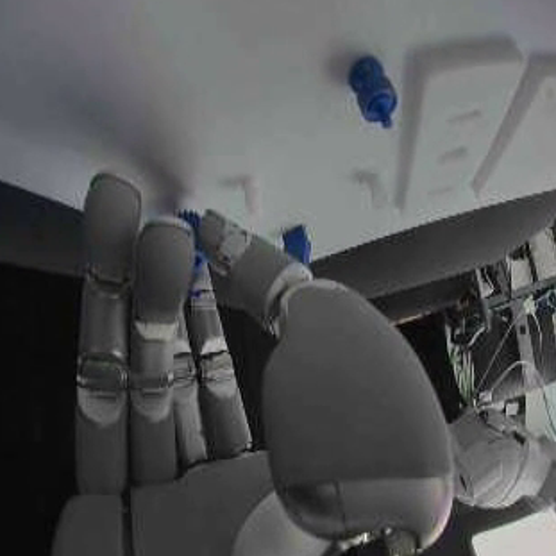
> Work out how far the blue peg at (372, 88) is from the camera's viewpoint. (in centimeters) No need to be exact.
Approximately 7 centimeters
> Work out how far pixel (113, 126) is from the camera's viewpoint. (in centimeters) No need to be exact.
Approximately 7 centimeters
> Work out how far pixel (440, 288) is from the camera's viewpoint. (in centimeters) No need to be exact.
Approximately 110 centimeters
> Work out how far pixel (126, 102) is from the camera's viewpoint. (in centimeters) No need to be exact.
Approximately 7 centimeters
